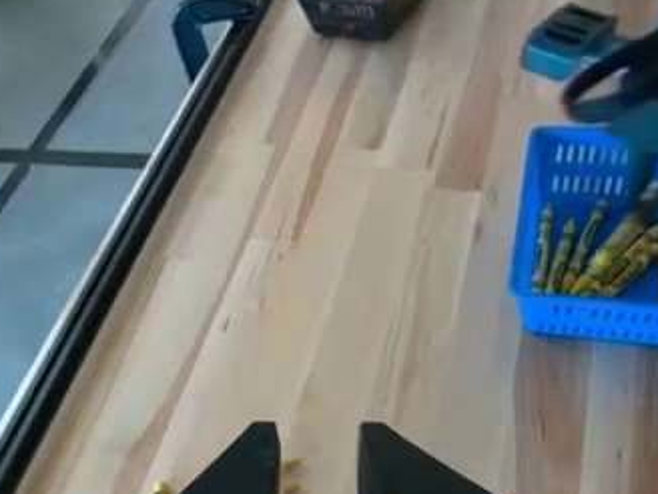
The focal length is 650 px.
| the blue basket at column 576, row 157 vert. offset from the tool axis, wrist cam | Up: 2.2 centimetres. |
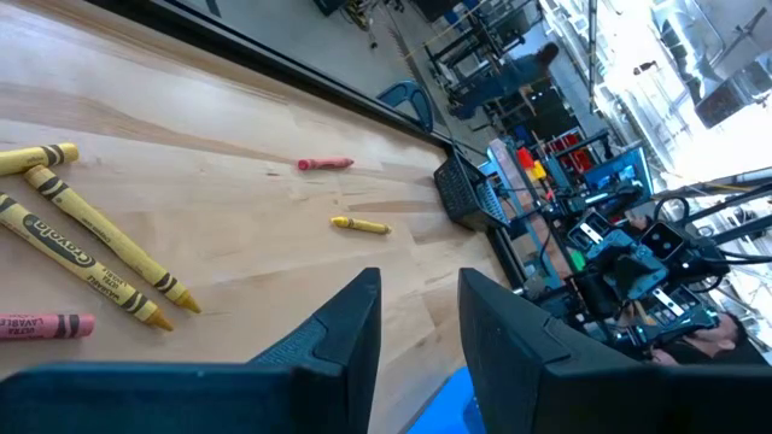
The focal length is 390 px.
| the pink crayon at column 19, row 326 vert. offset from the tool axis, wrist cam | Down: 2.6 centimetres. |
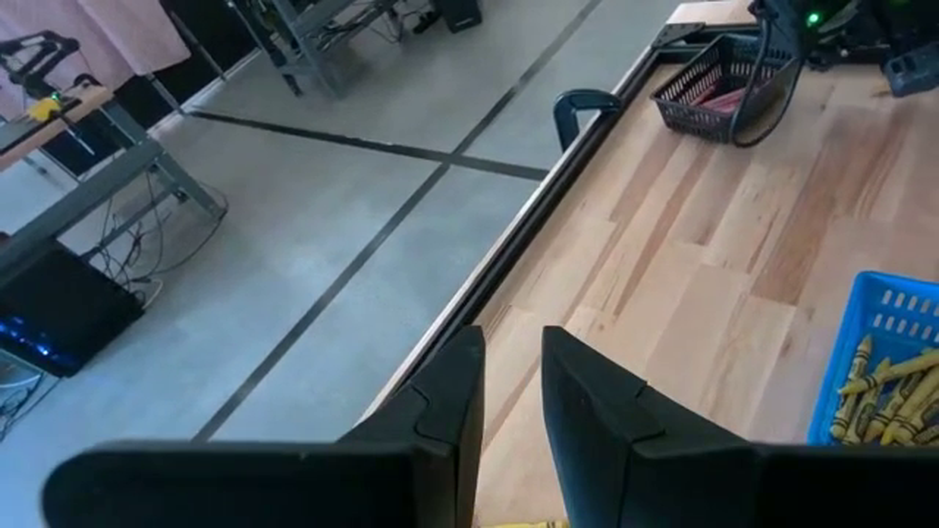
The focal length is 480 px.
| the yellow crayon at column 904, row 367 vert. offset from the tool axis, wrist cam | Down: 12.9 centimetres. |
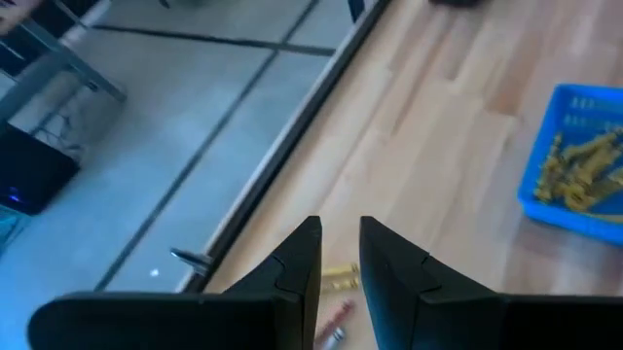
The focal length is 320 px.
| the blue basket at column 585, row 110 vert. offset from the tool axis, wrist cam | Up: 0.8 centimetres. |
